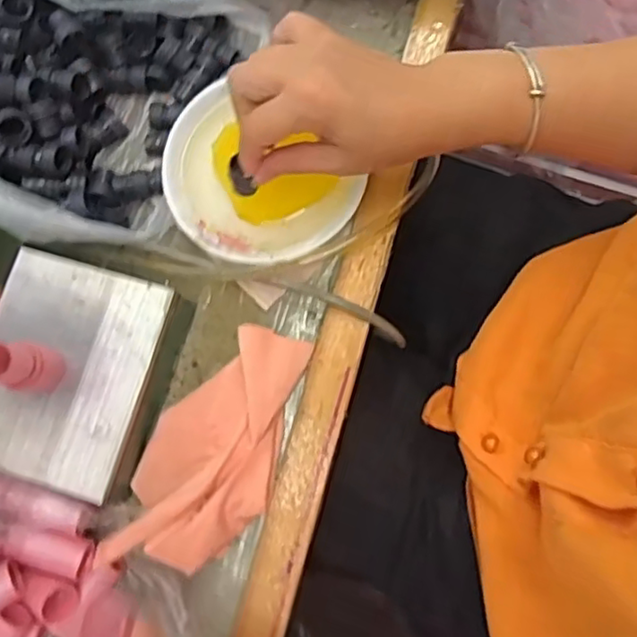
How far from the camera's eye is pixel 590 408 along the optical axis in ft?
1.130

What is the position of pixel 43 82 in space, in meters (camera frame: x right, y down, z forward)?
(-0.183, -0.158, 0.412)

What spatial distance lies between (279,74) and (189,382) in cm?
20.5

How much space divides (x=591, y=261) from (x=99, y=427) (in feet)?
1.064

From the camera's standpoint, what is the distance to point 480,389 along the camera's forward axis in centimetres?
42.7

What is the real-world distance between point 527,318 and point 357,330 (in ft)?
0.381

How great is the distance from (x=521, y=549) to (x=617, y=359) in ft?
0.380

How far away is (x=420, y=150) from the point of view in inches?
13.55

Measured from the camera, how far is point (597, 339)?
0.353 m

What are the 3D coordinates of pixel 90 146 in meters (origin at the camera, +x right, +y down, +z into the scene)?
(-0.160, -0.124, 0.443)

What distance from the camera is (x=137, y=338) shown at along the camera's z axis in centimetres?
38.5

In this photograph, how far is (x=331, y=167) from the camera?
14.13 inches

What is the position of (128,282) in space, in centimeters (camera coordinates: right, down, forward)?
(-11.4, -2.5, 39.1)

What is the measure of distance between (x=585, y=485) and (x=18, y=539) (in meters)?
0.300

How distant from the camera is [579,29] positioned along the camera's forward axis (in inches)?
27.20

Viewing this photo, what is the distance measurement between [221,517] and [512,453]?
0.174 m

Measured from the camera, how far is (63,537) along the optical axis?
1.269ft

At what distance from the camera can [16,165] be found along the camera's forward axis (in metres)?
0.413
